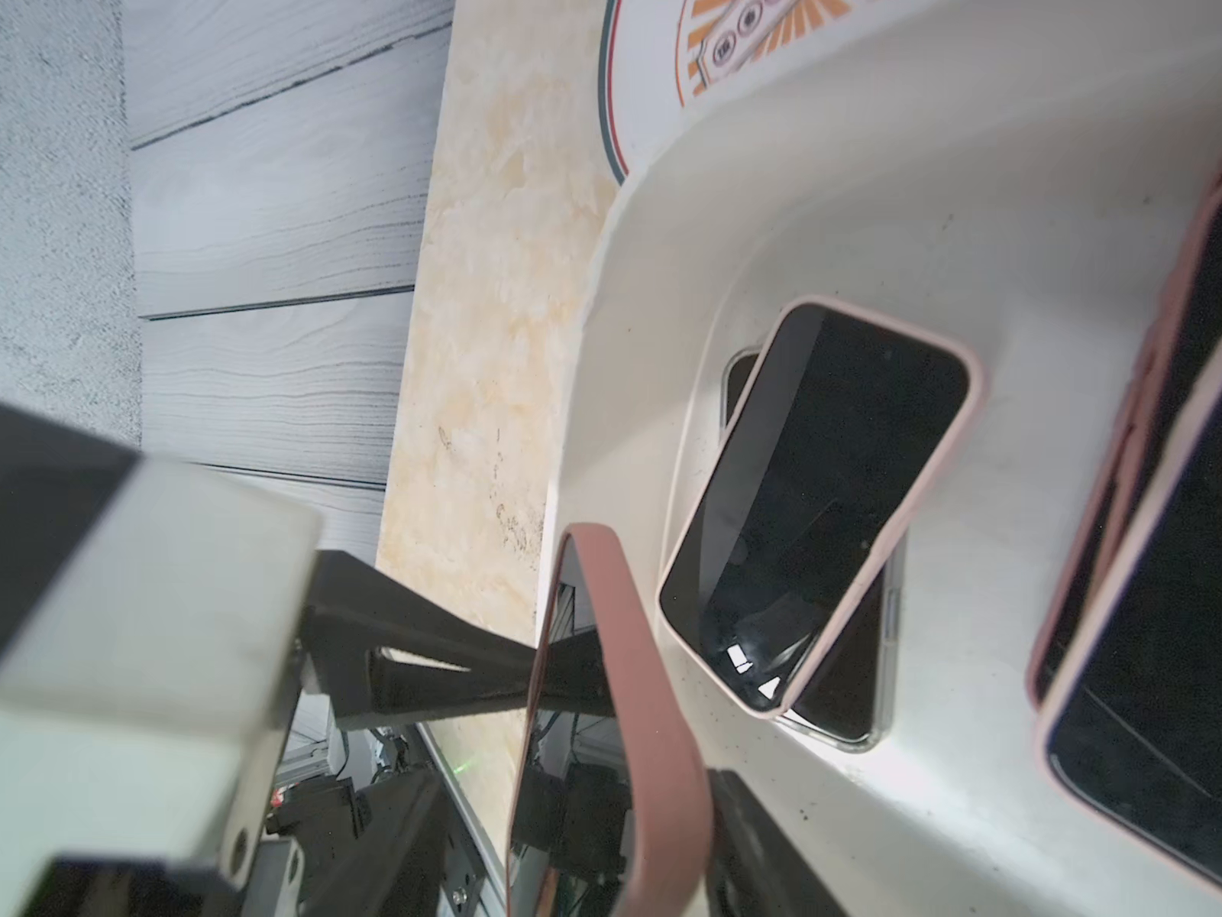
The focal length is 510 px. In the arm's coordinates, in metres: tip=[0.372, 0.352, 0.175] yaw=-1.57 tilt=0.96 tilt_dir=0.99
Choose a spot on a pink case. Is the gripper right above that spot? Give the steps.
Pink case: at (889, 536)
Where the gripper would land: (886, 630)
Gap right in the image ≈ 0.005 m
Gap up in the image ≈ 0.033 m
Image right, in the arm's axes = (cos(yaw), sin(yaw)) = (cos(-1.57), sin(-1.57)) = (0.001, -1.000)
Image up, in the arm's axes = (-sin(yaw), cos(yaw)) = (1.000, 0.001)
Move = gap right × image right + gap up × image up = 0.005 × (0.001, -1.000) + 0.033 × (1.000, 0.001) = (0.033, -0.005) m
Goal = tip + move = (0.372, 0.352) + (0.033, -0.005) = (0.405, 0.347) m
Length of the move = √(0.033² + (-0.005)²) = 0.033 m
Lined up (within 0.02 m)? 0.033 ≥ 0.02, so no
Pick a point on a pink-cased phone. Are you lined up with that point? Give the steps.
Pink-cased phone: at (1103, 597)
Where the gripper would land: (886, 630)
Gap right in the image ≈ 0.058 m
Gap up in the image ≈ 0.025 m
Image right, in the arm's axes = (cos(yaw), sin(yaw)) = (cos(-1.57), sin(-1.57)) = (0.001, -1.000)
Image up, in the arm's axes = (-sin(yaw), cos(yaw)) = (1.000, 0.001)
Move = gap right × image right + gap up × image up = 0.058 × (0.001, -1.000) + 0.025 × (1.000, 0.001) = (0.025, -0.058) m
Goal = tip + move = (0.372, 0.352) + (0.025, -0.058) = (0.397, 0.294) m
Length of the move = √(0.025² + (-0.058)²) = 0.063 m
Lined up (within 0.02 m)? 0.063 ≥ 0.02, so no
